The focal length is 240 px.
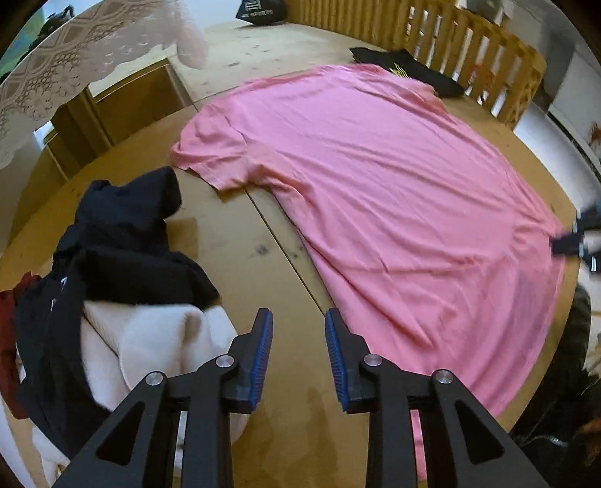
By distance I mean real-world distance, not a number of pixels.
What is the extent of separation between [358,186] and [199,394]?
0.781ft

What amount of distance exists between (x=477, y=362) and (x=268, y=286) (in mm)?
213

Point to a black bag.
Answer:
(261, 9)

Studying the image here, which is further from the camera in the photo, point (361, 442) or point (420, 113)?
point (420, 113)

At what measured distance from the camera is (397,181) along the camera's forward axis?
0.249m

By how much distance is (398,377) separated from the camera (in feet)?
0.204

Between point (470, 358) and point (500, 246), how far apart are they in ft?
0.472

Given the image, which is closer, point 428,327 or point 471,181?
point 428,327

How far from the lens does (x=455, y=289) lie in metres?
0.189

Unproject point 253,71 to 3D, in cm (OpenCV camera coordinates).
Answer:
(-14.1, -52.7, 57.4)

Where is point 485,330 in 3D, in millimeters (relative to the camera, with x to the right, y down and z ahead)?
(180, 83, 168)

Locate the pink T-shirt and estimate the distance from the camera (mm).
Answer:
[380, 206], 231 mm

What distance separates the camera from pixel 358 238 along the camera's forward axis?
21.4 centimetres

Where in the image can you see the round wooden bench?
(241, 238)

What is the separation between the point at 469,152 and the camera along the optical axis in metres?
0.298

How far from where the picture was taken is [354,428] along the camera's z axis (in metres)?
0.147

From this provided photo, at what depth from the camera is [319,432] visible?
146 mm

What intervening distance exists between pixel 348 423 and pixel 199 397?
154 millimetres

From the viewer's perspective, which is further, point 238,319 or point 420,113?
point 420,113

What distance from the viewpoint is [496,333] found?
16.5cm
